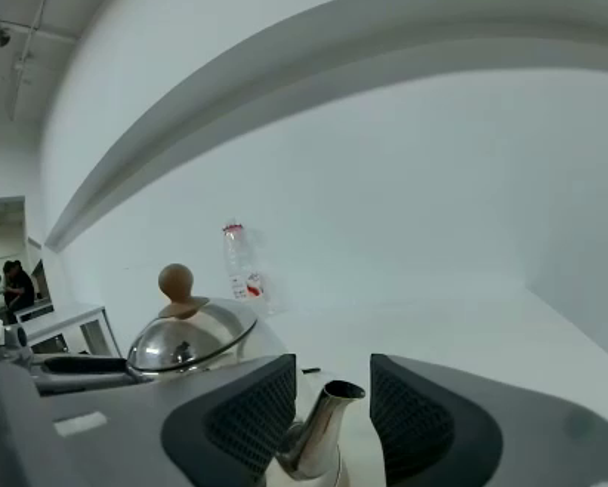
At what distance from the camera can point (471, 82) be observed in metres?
0.368

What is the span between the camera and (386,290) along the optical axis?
545 millimetres

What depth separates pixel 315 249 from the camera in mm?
606

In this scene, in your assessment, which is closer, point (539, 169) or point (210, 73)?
point (539, 169)

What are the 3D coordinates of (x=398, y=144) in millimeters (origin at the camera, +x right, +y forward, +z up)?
(217, 470, 236)

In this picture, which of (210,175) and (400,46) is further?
(210,175)

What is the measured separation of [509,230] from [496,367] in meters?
0.336

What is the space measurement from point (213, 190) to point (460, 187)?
71.7 centimetres

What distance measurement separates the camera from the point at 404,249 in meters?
0.508

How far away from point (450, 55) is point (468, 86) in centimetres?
9.3

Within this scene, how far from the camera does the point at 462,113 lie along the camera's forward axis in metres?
0.394

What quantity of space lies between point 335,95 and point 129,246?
1175mm

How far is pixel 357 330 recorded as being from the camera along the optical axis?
18.45 inches

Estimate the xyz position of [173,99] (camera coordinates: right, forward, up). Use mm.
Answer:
(-405, 580, 431)

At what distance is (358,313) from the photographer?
1.808ft

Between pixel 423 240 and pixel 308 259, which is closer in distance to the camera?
pixel 423 240

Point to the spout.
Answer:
(317, 424)

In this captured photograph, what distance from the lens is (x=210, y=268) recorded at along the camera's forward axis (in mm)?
786
